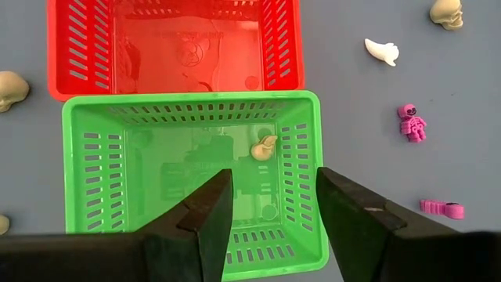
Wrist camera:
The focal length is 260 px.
How much reach is still needed along the approach axis to get level with the green basket located at (192, 180)? Round it.
The green basket located at (192, 180) is 0.09 m ahead.
How much reach is still needed along the approach axis to get level with the cream skull located at (263, 147)? Round it.
The cream skull located at (263, 147) is 0.09 m ahead.
Relative to my fingertips, how far to the side is the green basket located at (192, 180)? Round it.
Roughly 0.06 m to the left.
If the jaws kept going straight ahead, would they pass within 0.032 m of the cream skull located at (263, 147)?
yes
